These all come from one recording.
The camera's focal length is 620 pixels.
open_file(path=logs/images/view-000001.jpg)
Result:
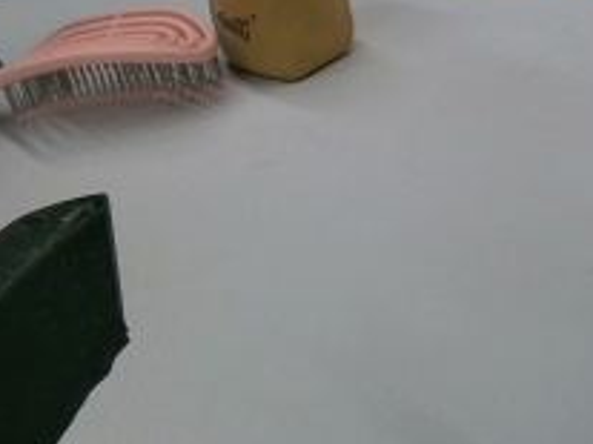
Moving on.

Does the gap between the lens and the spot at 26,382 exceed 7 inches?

no

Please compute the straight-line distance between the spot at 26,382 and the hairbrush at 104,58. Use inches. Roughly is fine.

11 inches

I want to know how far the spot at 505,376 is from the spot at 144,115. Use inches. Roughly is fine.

10 inches

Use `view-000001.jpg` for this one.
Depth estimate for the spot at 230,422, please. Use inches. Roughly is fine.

7 inches

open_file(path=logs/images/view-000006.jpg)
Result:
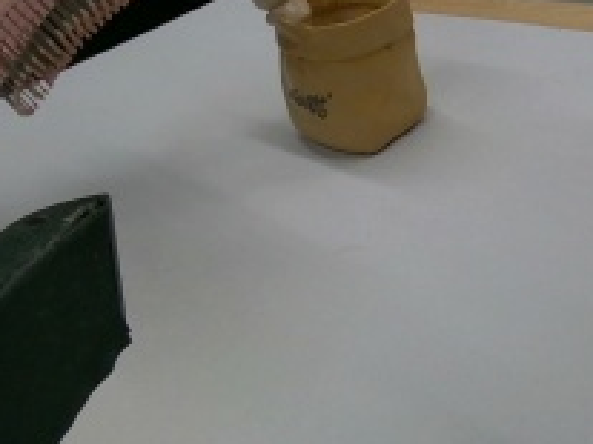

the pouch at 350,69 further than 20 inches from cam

no

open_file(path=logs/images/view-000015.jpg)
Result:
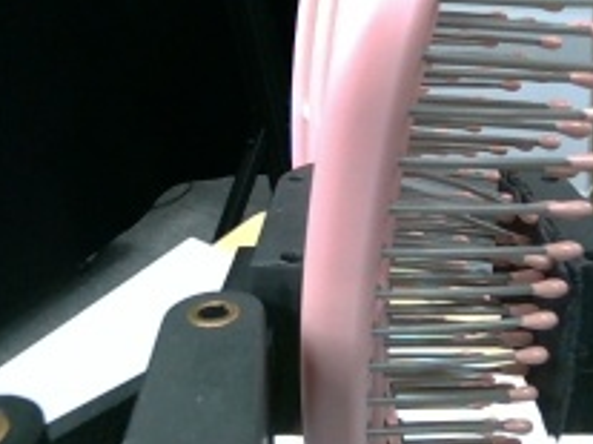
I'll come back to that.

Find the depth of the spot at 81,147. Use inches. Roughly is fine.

59 inches

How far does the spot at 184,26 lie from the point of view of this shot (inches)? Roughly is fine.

61 inches

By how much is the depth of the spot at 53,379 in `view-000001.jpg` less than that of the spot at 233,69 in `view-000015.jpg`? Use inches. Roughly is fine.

63 inches

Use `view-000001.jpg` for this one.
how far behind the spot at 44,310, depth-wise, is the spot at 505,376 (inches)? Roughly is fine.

4 inches

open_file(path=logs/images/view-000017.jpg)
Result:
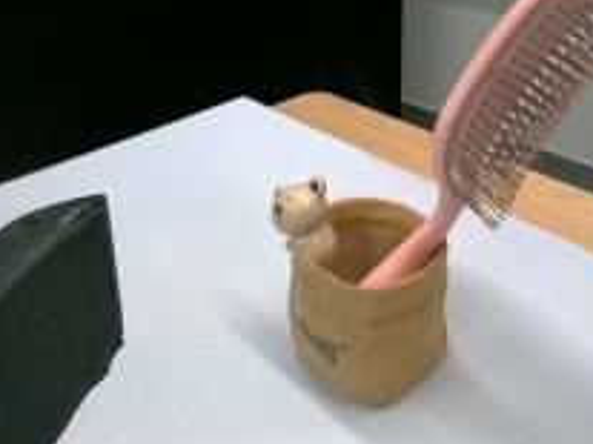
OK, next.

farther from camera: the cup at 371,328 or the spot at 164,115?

the spot at 164,115

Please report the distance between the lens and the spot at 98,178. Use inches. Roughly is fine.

21 inches

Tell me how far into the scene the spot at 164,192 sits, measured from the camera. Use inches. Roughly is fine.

20 inches

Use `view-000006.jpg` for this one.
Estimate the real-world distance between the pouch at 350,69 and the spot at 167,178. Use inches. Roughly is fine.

5 inches

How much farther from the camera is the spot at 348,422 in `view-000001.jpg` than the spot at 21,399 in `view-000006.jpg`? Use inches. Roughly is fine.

4 inches

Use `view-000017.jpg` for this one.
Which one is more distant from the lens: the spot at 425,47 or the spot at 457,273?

the spot at 425,47

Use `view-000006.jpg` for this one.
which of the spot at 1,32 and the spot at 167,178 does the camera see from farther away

the spot at 167,178

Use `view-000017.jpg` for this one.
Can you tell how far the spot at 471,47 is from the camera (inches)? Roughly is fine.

65 inches

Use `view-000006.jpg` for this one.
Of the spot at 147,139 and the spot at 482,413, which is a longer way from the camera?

the spot at 147,139

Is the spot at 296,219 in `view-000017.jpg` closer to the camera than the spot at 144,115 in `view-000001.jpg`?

yes

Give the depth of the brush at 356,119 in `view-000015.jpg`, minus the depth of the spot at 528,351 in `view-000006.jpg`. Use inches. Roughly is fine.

-6 inches

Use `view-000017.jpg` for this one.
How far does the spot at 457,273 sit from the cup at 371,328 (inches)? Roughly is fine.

5 inches

